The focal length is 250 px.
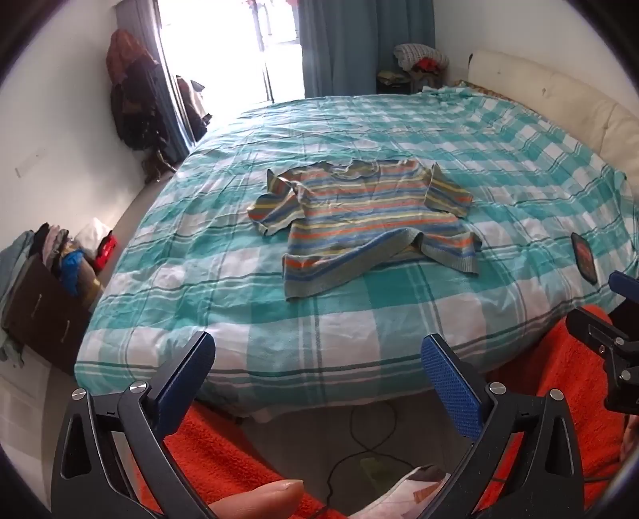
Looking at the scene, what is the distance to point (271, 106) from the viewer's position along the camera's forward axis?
142.8cm

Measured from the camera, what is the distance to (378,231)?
17.40 inches

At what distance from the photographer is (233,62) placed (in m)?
2.119

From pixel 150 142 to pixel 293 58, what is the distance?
1.785 metres

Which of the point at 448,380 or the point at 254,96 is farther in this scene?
the point at 254,96

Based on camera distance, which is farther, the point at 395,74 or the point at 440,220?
the point at 395,74

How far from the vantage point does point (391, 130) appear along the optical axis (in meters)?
0.879

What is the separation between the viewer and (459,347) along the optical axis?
0.952ft

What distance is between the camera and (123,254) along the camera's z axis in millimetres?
525

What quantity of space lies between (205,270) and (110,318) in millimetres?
251

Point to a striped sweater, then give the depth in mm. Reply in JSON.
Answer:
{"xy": [368, 224], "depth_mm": 462}

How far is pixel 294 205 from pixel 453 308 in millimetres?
365

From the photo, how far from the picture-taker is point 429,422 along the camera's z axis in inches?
22.60

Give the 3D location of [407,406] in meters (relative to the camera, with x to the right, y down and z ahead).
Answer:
(0.277, 0.430, 0.624)

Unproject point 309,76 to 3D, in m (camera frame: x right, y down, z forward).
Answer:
(-0.067, -1.788, 1.844)

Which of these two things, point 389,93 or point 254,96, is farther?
point 254,96

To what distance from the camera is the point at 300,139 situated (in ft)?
2.770

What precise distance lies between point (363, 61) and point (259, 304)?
2398 millimetres
